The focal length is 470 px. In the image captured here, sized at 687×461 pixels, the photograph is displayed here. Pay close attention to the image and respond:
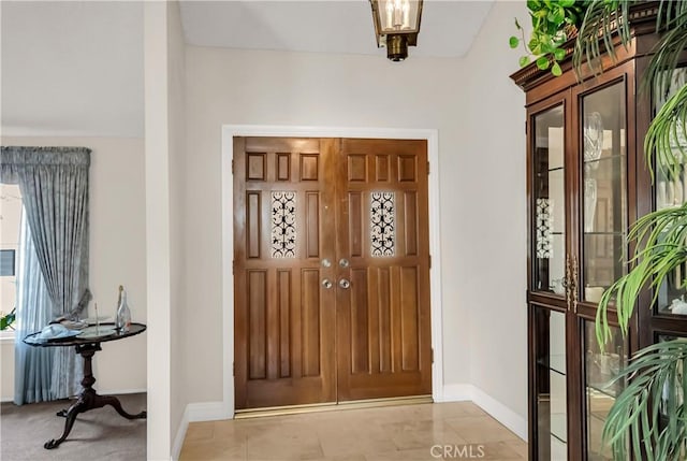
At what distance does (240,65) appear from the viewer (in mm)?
3572

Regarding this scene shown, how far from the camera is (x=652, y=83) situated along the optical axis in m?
1.53

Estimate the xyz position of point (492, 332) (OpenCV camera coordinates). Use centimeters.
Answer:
(111, 76, 348)

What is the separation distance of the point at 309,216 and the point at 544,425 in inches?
86.0

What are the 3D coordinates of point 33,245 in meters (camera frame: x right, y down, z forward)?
(-2.54, 0.12, 3.82)

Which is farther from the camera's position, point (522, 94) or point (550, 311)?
point (522, 94)

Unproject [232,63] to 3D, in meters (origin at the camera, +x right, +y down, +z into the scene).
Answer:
(-0.85, -1.27, 3.56)

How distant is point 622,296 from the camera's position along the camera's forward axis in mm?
1287

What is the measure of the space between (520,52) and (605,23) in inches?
74.4

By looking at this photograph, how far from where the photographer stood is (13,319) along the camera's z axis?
402 cm

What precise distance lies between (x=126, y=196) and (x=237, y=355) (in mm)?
1700

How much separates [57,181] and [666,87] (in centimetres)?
413

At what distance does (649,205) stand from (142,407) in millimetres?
3682

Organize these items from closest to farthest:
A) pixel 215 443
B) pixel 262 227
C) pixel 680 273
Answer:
pixel 680 273 → pixel 215 443 → pixel 262 227

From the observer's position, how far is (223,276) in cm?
349

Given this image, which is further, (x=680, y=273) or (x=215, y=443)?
(x=215, y=443)

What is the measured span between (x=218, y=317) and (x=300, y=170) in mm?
1284

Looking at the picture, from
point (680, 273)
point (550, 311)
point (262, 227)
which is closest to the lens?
point (680, 273)

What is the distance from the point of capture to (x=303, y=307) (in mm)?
3623

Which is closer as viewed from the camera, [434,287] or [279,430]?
[279,430]

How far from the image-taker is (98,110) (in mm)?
3660

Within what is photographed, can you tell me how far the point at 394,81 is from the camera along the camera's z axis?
379 cm

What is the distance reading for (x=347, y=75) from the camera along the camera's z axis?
12.2ft
